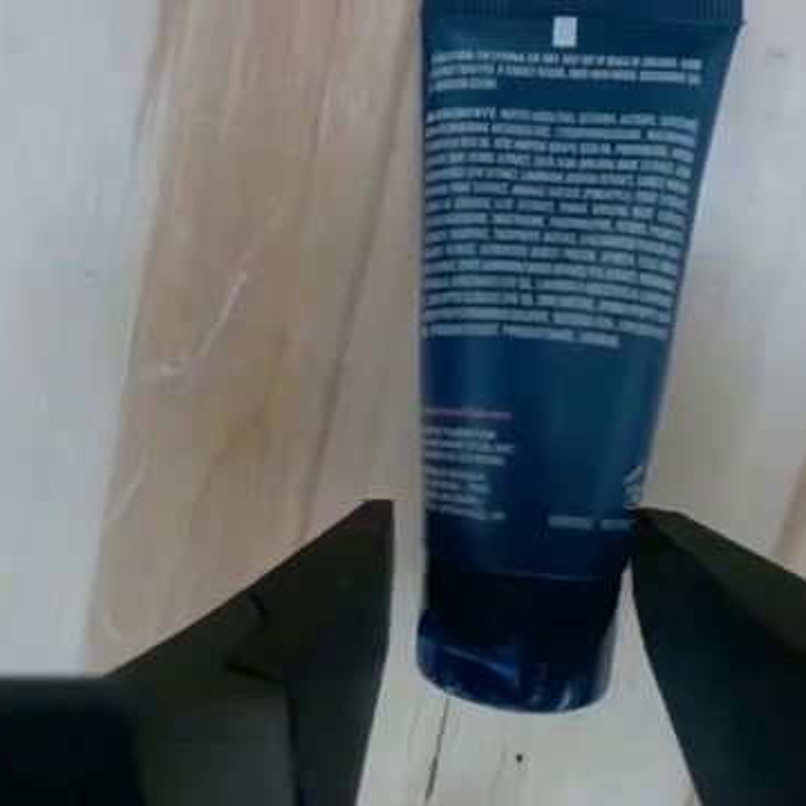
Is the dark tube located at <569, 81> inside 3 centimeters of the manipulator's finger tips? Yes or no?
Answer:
no
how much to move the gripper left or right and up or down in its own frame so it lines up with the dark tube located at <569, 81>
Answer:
right: 0.6 centimeters, up: 6.2 centimeters
